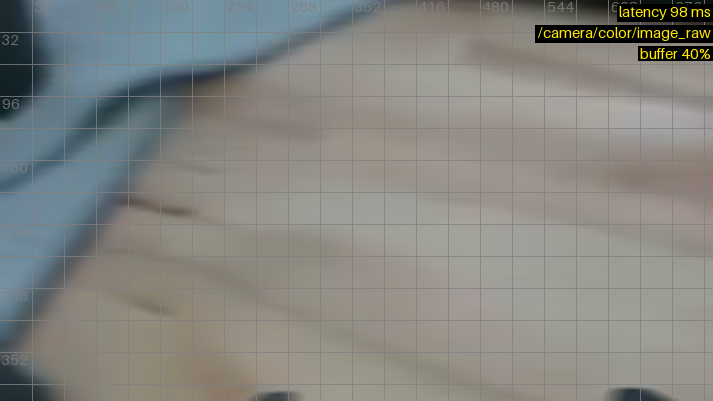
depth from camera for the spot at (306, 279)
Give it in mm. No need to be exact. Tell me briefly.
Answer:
223mm from the camera.
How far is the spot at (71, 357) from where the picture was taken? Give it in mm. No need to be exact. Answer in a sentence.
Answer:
The spot at (71, 357) sits about 213mm away.
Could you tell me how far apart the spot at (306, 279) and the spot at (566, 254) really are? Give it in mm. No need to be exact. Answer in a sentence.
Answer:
My estimate is 71mm.
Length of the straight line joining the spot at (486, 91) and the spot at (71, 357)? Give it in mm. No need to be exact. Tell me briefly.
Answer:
Best guess: 156mm.
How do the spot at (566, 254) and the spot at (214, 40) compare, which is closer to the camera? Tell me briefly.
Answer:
The spot at (566, 254), I think.
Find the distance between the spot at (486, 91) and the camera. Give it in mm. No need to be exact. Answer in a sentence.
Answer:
The spot at (486, 91) sits about 278mm away.
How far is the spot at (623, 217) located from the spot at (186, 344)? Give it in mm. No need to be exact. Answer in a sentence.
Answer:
That's roughly 124mm.
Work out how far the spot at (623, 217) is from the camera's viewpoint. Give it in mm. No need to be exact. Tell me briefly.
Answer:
Maybe 225mm.
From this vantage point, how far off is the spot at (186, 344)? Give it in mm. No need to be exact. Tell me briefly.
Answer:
Somewhere near 212mm.
